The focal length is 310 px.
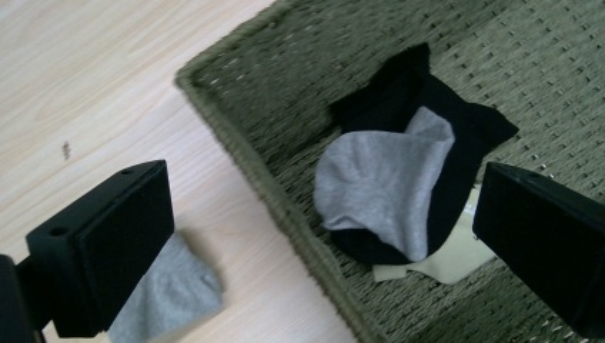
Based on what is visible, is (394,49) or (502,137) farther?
(394,49)

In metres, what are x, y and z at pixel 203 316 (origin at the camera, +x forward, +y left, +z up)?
(0.252, 0.081, -0.118)

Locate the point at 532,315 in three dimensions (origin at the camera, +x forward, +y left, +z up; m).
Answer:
(0.238, -0.179, -0.111)

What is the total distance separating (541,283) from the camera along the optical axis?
7.4 centimetres

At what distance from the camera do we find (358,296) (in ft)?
0.792

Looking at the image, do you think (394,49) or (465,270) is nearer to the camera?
(465,270)

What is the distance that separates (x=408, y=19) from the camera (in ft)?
0.852

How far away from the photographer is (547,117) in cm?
25.2

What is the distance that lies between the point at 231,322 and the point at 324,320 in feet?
0.247

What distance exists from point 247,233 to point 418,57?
19.8 cm

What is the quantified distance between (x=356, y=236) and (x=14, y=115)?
0.307 metres

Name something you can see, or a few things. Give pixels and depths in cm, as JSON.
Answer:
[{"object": "black sock", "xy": [464, 132], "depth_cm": 23.7}, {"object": "grey sock", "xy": [378, 183], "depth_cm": 19.8}, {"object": "cream sock", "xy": [455, 260], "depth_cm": 23.1}]

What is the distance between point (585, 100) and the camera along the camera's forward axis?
9.93 inches

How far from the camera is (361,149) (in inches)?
7.98

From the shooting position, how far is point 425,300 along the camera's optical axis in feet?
0.795

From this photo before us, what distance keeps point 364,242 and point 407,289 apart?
0.237 feet

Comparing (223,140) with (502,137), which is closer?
(223,140)

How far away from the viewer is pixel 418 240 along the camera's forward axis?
18.8 centimetres
